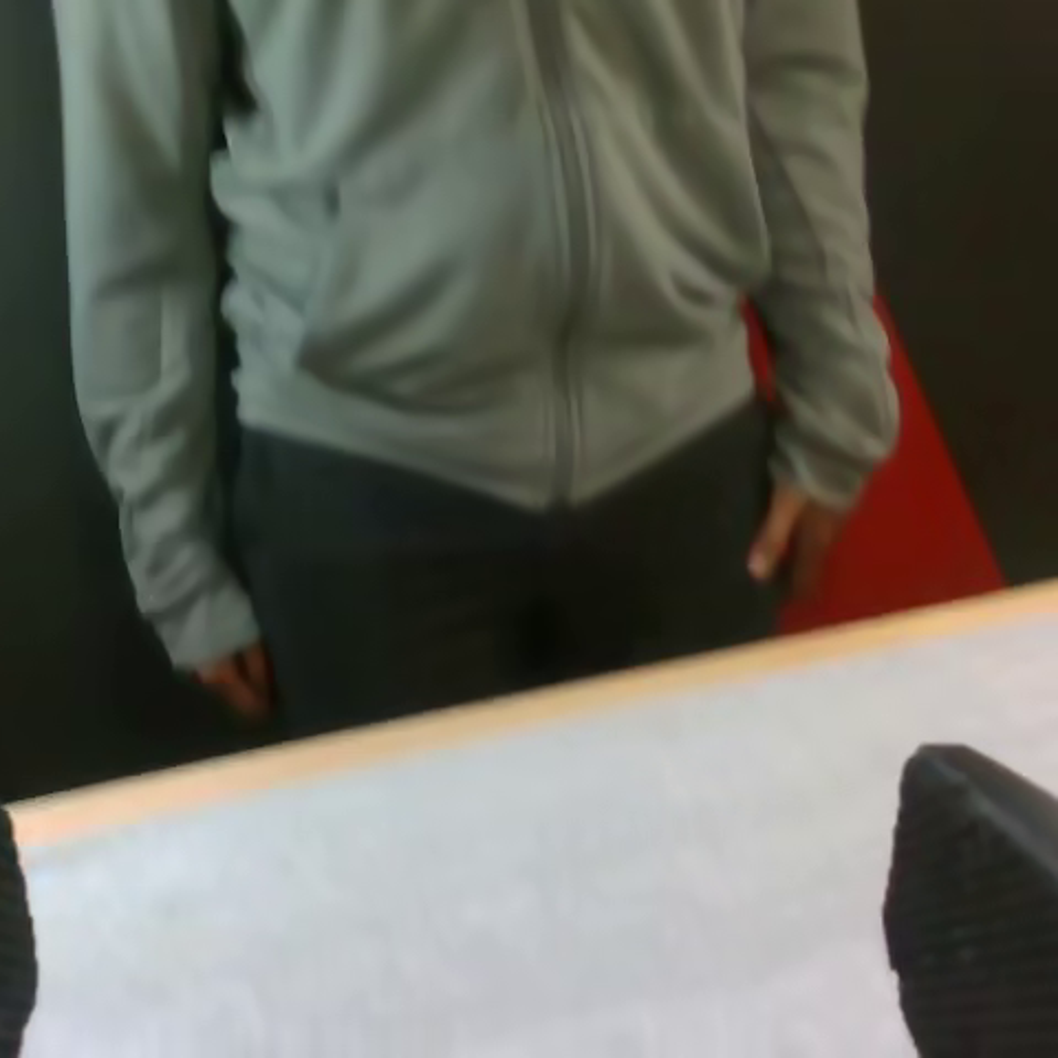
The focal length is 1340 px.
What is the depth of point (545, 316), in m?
0.796
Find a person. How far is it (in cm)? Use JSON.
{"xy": [486, 263], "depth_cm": 76.3}
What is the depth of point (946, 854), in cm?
8.9
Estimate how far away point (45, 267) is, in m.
1.015
